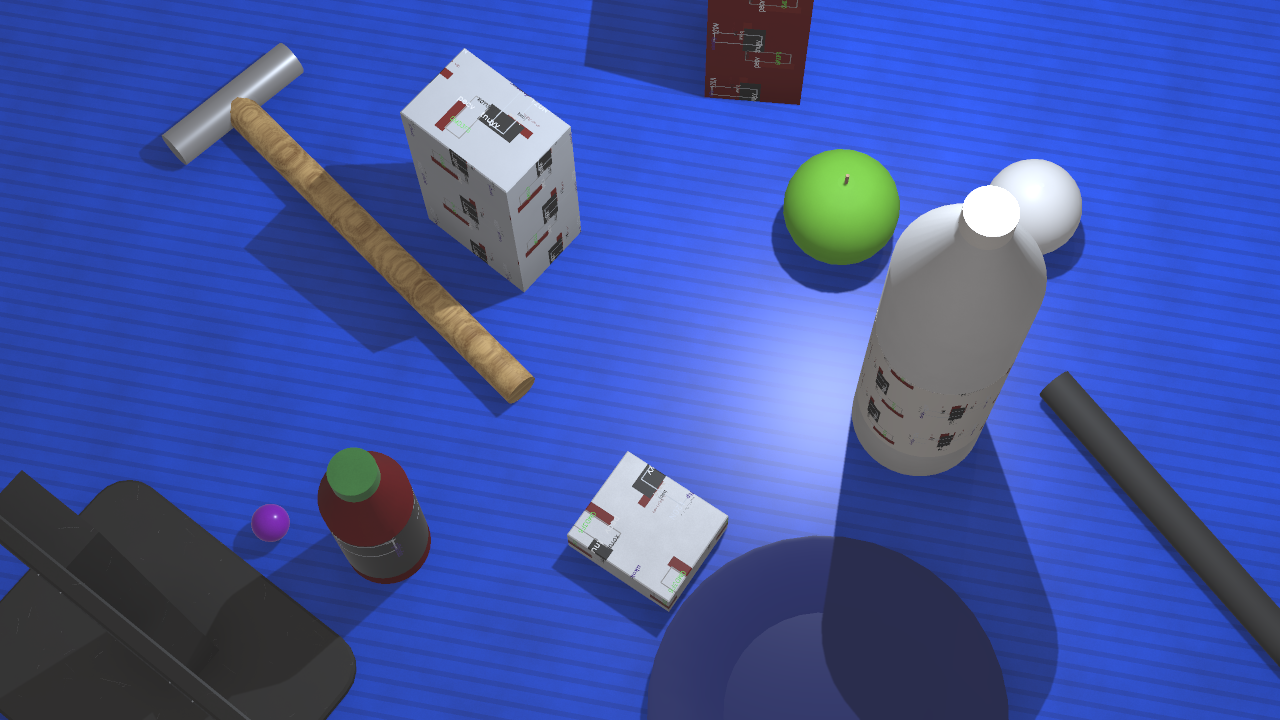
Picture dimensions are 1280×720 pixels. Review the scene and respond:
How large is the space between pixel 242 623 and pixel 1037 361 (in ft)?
1.849

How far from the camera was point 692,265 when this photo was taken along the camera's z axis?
1290 mm

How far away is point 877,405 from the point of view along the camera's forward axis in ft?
3.803

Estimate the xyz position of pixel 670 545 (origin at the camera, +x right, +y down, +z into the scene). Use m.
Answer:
(0.020, 0.120, 1.187)

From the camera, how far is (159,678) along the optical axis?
1.176 meters

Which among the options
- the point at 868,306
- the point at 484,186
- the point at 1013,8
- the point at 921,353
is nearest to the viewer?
the point at 921,353

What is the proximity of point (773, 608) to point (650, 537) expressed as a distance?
0.093m

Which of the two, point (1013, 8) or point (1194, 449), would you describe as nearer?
point (1194, 449)

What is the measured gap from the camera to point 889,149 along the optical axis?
132.2 cm

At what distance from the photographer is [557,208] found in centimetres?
123.2

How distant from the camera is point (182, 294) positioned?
4.224 feet

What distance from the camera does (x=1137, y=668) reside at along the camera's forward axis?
118.0 cm

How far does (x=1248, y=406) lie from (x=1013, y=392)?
0.522ft

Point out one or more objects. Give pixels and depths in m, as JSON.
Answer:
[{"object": "hammer", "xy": [341, 210], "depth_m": 1.282}]

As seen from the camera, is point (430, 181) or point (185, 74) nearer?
point (430, 181)

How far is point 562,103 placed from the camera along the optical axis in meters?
1.340

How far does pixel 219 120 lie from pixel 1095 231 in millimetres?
630

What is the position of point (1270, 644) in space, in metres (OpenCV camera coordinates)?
(0.402, 0.181, 1.164)
